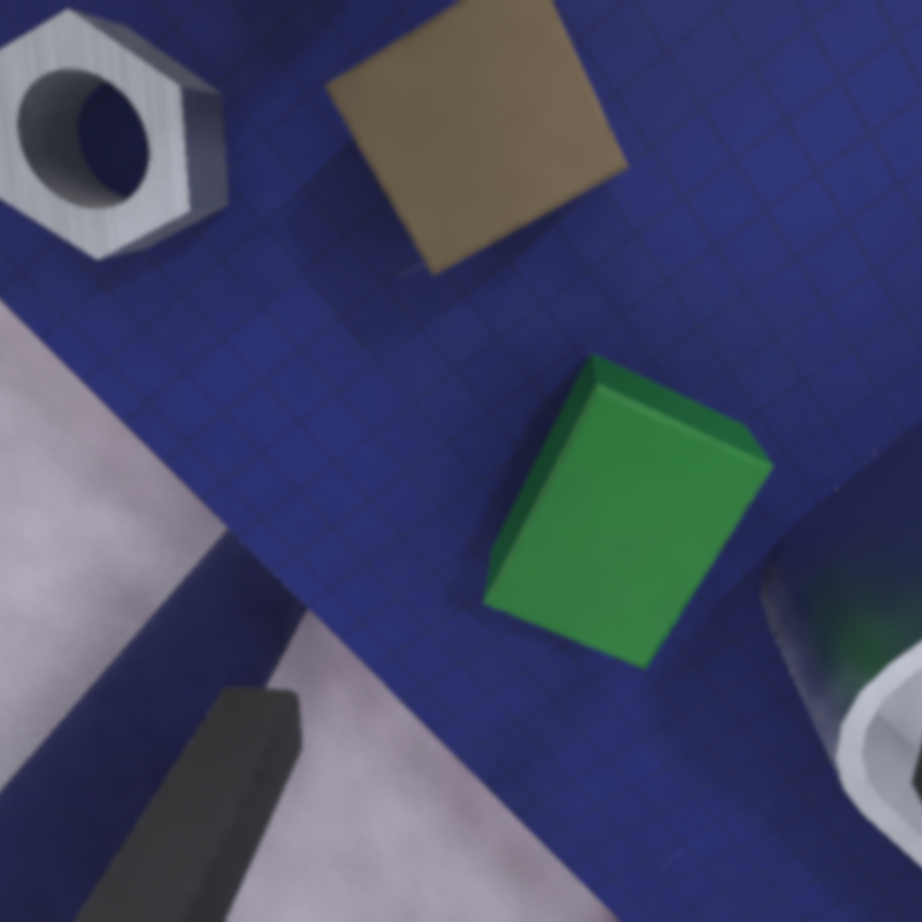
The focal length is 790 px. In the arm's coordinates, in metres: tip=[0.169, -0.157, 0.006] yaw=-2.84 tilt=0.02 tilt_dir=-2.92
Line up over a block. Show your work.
Block: pixel (623, 512)
Spot straight below the gripper: (588, 527)
Error right in the image ≈ 0.007 m
Error up in the image ≈ 0.004 m
Image right, in the arm's axes = (cos(yaw), sin(yaw)) = (cos(-2.84), sin(-2.84)) = (-0.955, -0.297)
Image up, in the arm's axes = (-sin(yaw), cos(yaw)) = (0.297, -0.955)
Move = error right * image right + error up * image up = 0.007 * (-0.955, -0.297) + 0.004 * (0.297, -0.955) = (-0.005, -0.006) m
New position = tip + move = (0.169, -0.157) + (-0.005, -0.006) = (0.164, -0.163) m
Distance to move = sqrt((-0.005)^2 + (-0.006)^2) = 0.008 m
Lined up to begin with (within 0.02 m)? 0.008 < 0.02, so yes
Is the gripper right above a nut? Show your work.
Nut: pixel (46, 142)
Spot straight below the gripper: (588, 527)
Error right in the image ≈ -0.113 m
Error up in the image ≈ 0.073 m
Image right, in the arm's axes = (cos(yaw), sin(yaw)) = (cos(-2.84), sin(-2.84)) = (-0.955, -0.297)
Image up, in the arm's axes = (-sin(yaw), cos(yaw)) = (0.297, -0.955)
Move = error right * image right + error up * image up = -0.113 * (-0.955, -0.297) + 0.073 * (0.297, -0.955) = (0.130, -0.036) m
New position = tip + move = (0.169, -0.157) + (0.130, -0.036) = (0.299, -0.193) m
Distance to move = sqrt(0.130^2 + (-0.036)^2) = 0.135 m
Lined up (within 0.02 m)? 0.135 >= 0.02, so no
